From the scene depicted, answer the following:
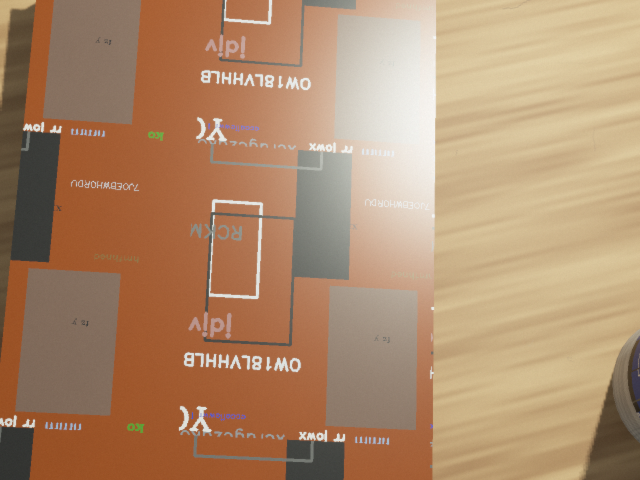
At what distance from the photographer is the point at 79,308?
0.397 m

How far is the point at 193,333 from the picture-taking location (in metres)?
0.399

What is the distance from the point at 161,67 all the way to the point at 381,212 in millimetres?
84

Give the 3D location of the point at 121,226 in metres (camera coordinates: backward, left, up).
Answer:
(-0.405, 0.061, 0.004)

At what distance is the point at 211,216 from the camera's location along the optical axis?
409 mm

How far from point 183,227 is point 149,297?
2.5cm

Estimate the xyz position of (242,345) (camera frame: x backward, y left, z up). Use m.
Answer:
(-0.400, 0.024, -0.032)

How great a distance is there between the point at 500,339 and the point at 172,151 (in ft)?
0.411

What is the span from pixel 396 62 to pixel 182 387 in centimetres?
12.8

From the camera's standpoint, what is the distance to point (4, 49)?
0.445 m

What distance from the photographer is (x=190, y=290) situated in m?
0.402

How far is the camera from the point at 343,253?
41.1 cm

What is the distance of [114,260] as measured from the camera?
15.83 inches

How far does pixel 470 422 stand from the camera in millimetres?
429

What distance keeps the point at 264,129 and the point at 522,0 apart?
0.117 m

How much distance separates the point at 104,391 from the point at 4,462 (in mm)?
35

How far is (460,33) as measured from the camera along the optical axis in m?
0.466

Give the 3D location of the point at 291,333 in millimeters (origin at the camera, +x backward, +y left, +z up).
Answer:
(-402, 9, -29)
